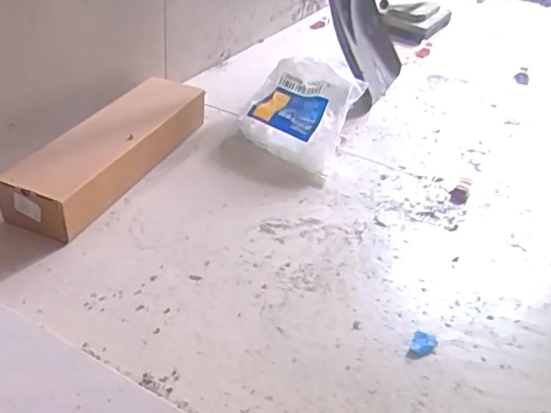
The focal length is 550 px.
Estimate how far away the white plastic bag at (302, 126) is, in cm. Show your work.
Opposite edges: (326, 61), (275, 156)
Physical size ≈ 18.5 cm
Size in the image = √((326 - 275)² + (156 - 61)²) = 108 px
Distance = focal length × physical size / size in the image = 550 × 18.5 / 108 = 94.2 cm
